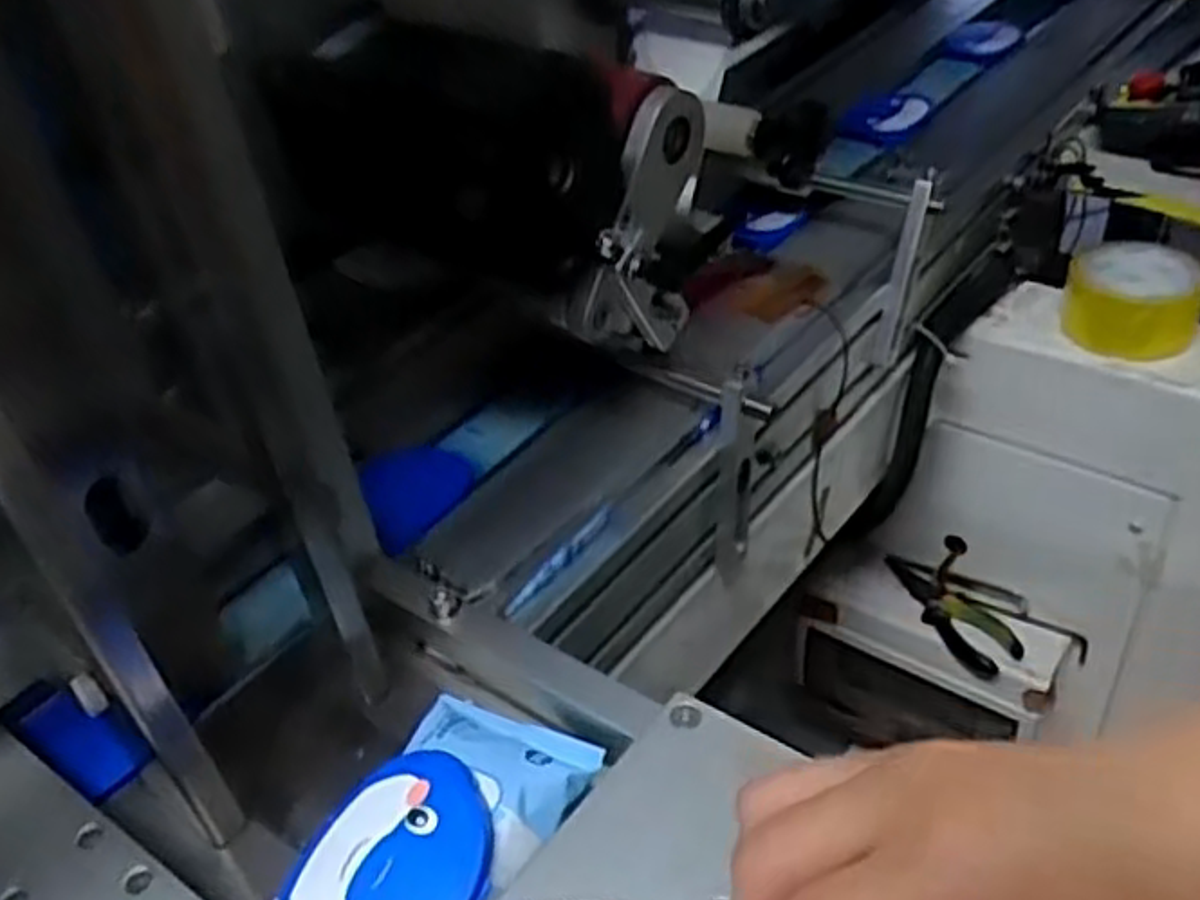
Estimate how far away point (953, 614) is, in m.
1.02
